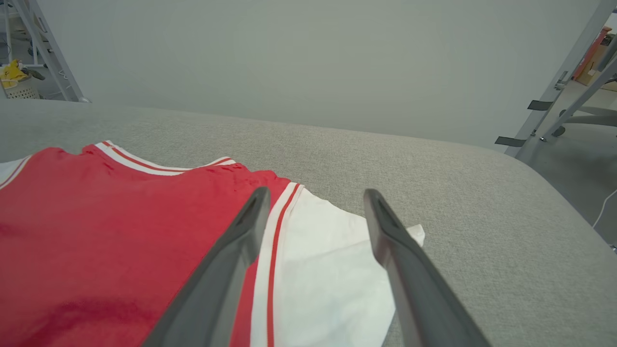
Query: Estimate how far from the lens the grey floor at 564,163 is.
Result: Roughly 1.074 meters
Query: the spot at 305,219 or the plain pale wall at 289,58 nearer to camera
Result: The spot at 305,219
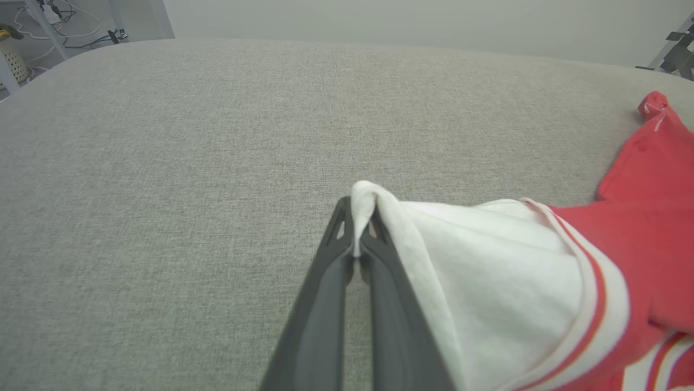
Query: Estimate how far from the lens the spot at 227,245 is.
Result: Roughly 0.147 meters
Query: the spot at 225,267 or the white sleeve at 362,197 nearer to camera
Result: The white sleeve at 362,197
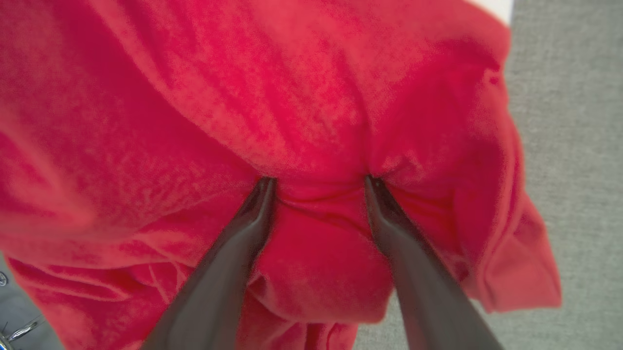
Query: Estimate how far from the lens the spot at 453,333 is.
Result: Roughly 0.050 meters
